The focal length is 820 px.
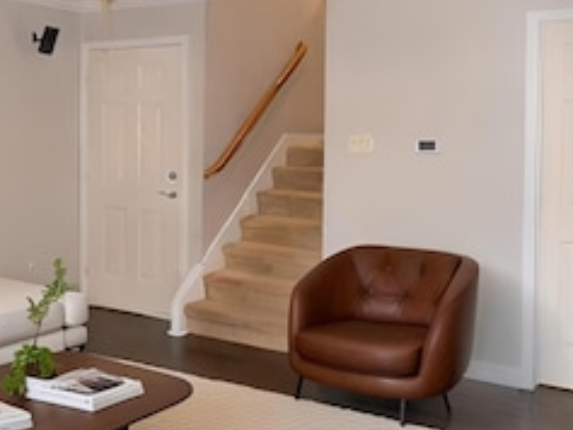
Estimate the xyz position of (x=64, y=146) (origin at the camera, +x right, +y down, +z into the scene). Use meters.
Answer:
(-1.72, -0.53, 6.16)

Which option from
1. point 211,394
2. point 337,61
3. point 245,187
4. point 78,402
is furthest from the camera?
point 245,187

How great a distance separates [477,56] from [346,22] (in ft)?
2.78

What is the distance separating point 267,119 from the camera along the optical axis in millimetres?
6628

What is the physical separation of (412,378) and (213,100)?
2.70 metres

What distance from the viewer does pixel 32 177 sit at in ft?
19.3

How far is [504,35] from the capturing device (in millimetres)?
4832

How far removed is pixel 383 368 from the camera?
4121 mm

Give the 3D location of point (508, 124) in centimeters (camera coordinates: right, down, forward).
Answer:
(122, -52, 487)

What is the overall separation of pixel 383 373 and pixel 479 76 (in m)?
1.86

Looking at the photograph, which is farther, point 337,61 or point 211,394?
point 337,61

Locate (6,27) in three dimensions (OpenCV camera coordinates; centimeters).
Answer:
(-197, -132, 550)

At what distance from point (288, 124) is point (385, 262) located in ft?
7.54

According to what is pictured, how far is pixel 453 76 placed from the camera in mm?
4985

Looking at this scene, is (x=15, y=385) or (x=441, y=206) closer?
(x=15, y=385)

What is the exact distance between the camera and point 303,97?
699cm

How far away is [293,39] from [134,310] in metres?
2.63

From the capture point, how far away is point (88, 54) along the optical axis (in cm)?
623

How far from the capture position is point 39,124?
19.4 ft

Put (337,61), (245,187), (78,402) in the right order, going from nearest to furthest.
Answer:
(78,402)
(337,61)
(245,187)

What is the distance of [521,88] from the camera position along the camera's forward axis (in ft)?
15.8

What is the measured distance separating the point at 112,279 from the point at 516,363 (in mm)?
2977

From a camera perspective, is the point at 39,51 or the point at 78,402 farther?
the point at 39,51
